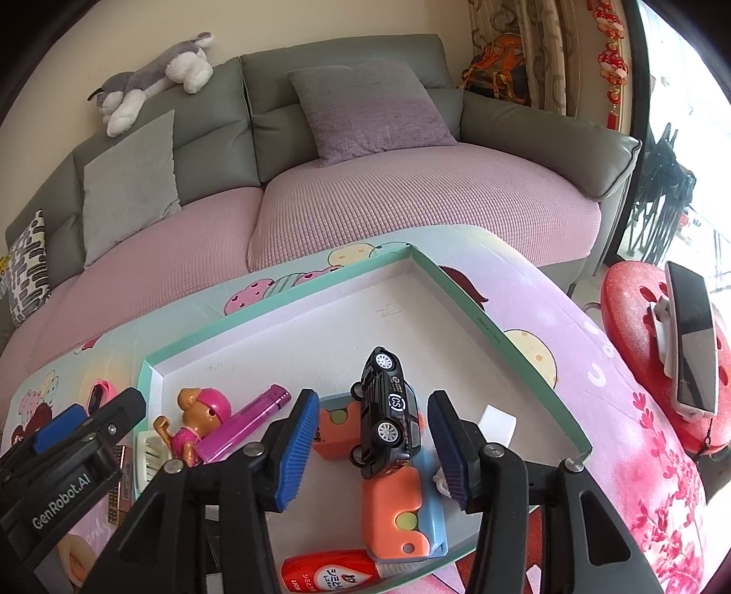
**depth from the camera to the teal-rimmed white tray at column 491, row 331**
~19.1 cm

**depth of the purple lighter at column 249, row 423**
~16.5 cm

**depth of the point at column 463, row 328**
~22.2 cm

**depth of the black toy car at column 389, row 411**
~12.7 cm

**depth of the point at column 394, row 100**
~61.0 cm

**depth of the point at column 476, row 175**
~49.1 cm

